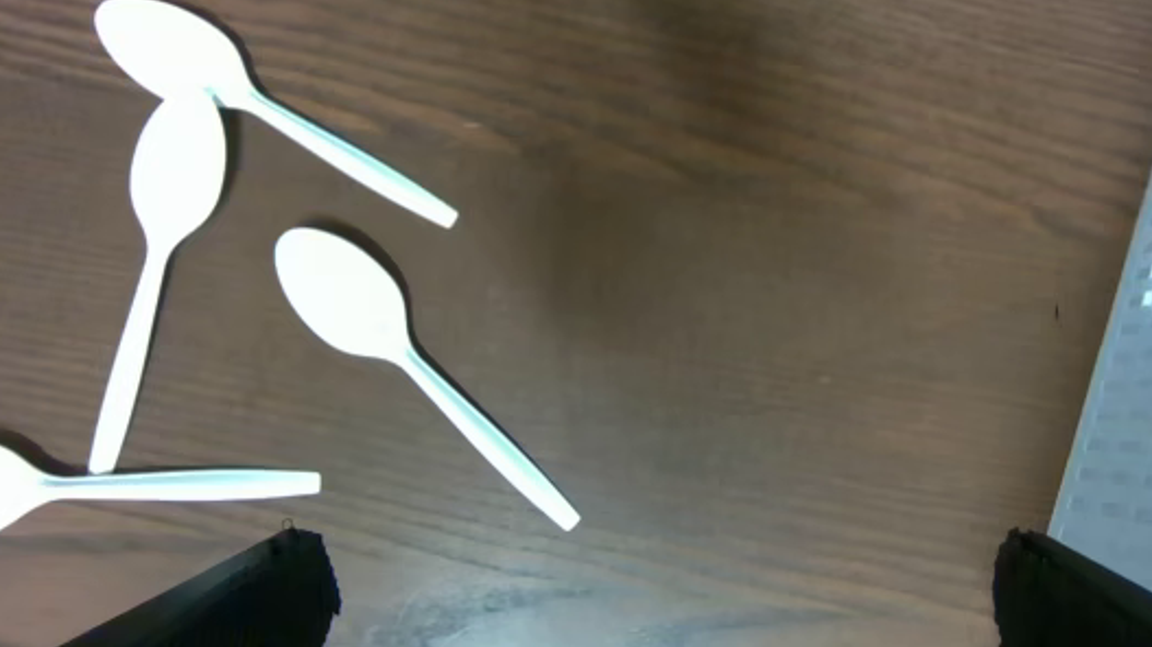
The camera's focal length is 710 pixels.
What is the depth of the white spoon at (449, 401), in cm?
30.1
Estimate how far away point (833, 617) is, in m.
0.305
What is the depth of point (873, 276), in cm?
32.4
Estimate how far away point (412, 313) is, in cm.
30.4
